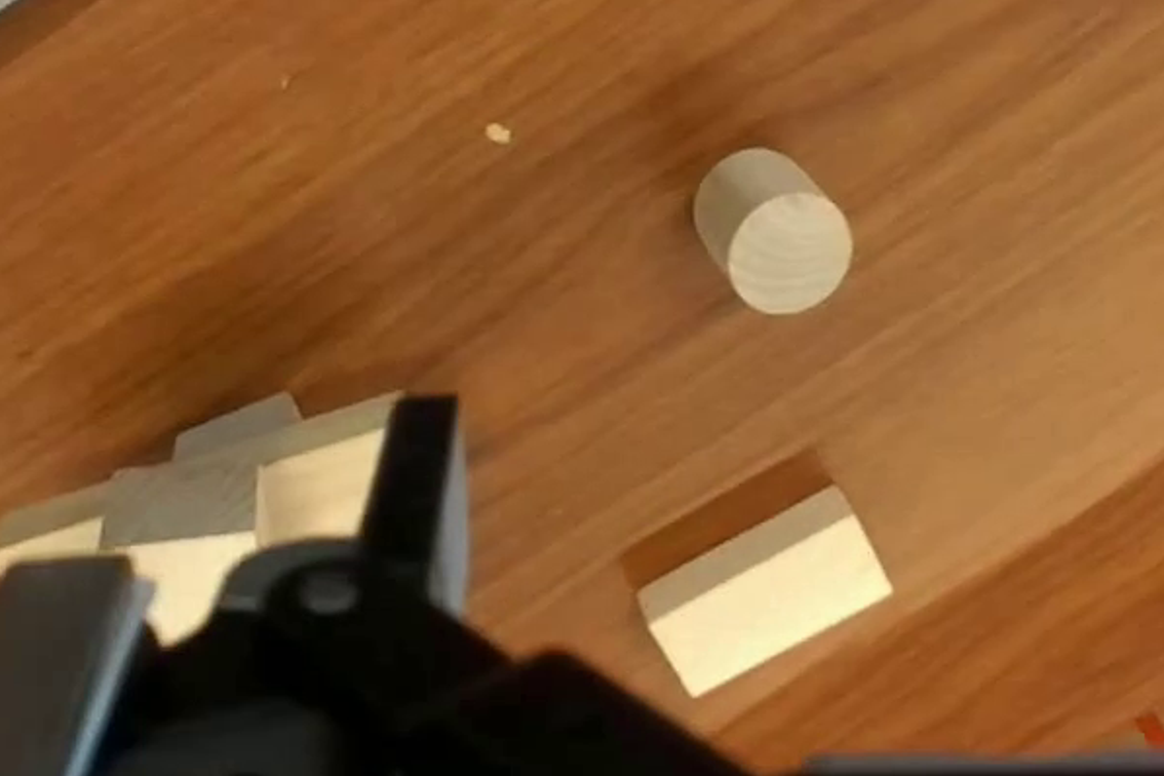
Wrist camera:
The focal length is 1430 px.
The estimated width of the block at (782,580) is 32 mm.
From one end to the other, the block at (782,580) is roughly 60 mm.
